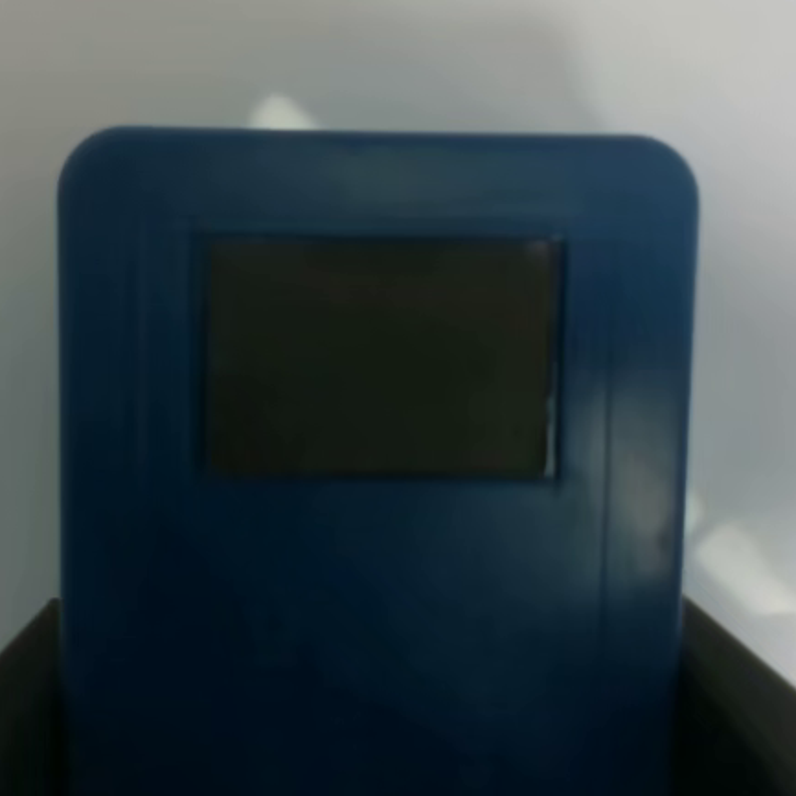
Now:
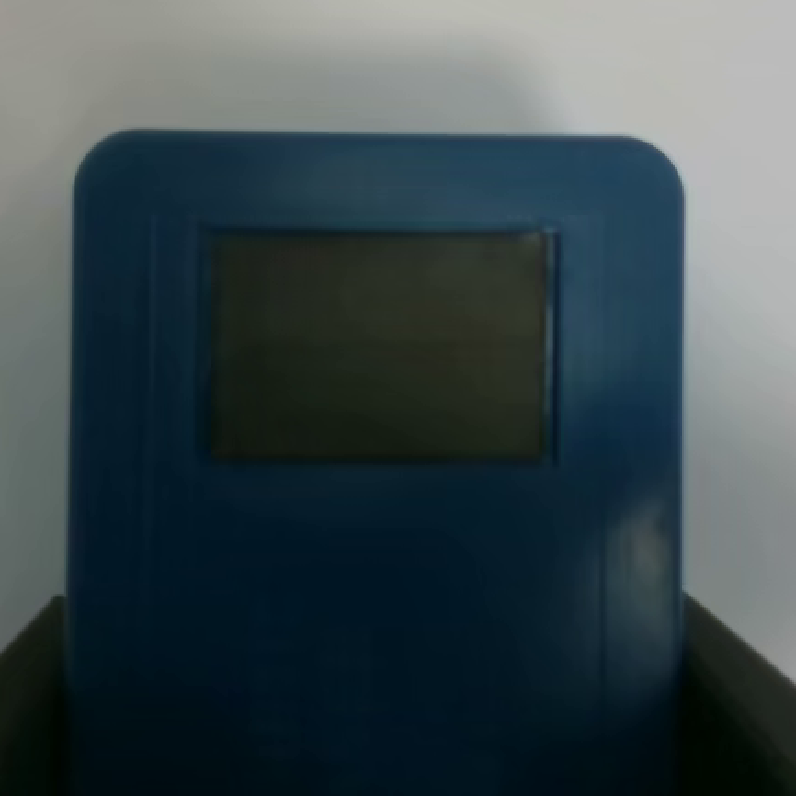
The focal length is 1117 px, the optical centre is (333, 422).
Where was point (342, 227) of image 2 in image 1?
moved
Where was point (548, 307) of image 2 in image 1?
moved
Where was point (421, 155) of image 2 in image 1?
moved
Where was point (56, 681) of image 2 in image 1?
on the gripper
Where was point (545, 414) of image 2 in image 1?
moved
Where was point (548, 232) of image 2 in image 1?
moved
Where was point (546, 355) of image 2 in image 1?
moved
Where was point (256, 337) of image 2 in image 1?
moved
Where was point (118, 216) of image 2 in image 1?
moved
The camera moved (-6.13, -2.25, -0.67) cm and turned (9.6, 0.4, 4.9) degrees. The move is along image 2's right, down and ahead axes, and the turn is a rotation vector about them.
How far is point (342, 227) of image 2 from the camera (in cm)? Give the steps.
Match in image 1: it moved, so can't triangulate
Depth by eye ≈ 9.8 cm
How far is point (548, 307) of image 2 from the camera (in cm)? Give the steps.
Match in image 1: it moved, so can't triangulate
Depth by eye ≈ 9.9 cm
